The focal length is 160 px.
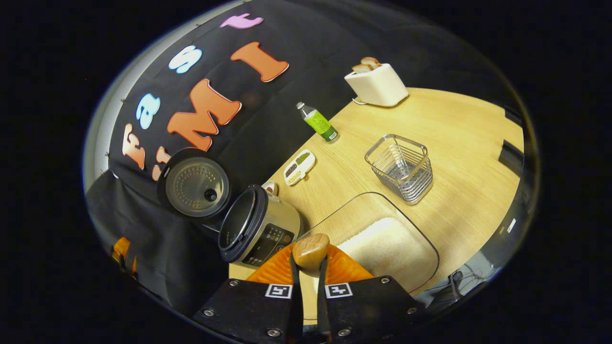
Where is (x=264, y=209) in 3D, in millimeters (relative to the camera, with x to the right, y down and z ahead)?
(-82, 75, 278)

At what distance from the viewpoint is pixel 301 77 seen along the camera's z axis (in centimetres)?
60.9

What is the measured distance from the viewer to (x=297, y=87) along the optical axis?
0.636 m

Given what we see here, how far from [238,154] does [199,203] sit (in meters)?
0.402

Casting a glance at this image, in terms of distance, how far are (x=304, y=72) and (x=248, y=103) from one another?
326 millimetres

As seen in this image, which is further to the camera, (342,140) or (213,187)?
(342,140)

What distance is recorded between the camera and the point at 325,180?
18.40 inches

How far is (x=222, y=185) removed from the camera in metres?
0.442

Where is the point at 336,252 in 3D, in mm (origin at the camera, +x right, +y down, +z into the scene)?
(25, 76, 115)

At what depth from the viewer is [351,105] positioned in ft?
2.265

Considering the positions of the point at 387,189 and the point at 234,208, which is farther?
the point at 234,208

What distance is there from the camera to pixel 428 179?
0.196m

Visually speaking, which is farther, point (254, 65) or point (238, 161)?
point (238, 161)

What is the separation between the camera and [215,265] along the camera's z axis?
0.814 metres

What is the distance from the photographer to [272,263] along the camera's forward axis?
98 mm

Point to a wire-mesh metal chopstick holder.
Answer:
(400,165)

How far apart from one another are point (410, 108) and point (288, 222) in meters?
0.516

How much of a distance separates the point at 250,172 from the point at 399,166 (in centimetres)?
72.9

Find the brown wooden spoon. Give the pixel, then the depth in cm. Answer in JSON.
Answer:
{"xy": [311, 249], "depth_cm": 10.4}
